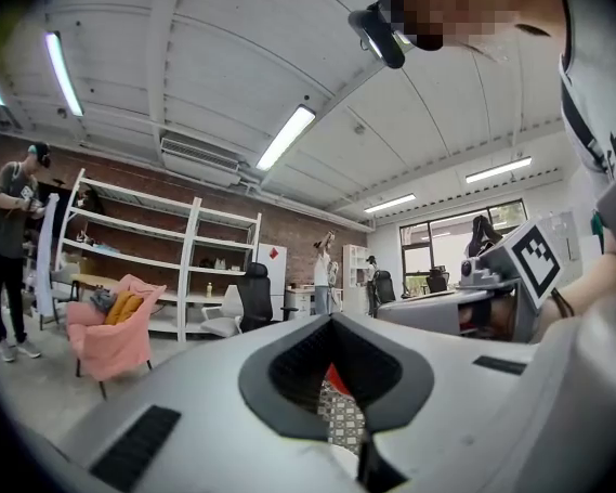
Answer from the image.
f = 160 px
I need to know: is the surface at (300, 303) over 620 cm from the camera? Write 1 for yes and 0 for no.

0

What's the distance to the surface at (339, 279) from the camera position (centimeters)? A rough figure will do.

~391 cm

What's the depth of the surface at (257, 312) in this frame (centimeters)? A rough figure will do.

~167 cm

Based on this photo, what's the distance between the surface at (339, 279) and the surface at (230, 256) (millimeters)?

~2527 mm

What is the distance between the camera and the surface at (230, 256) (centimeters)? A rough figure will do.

~259 cm

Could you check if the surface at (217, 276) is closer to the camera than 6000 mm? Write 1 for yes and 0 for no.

1

